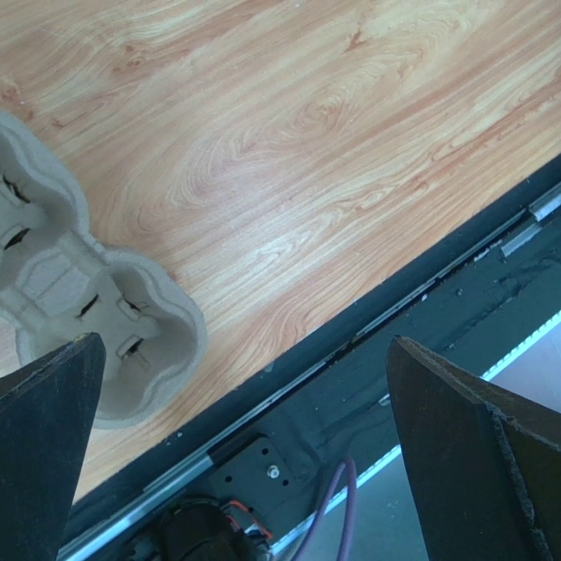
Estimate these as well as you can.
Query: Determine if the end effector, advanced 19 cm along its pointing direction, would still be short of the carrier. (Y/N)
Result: N
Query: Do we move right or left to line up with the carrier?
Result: left
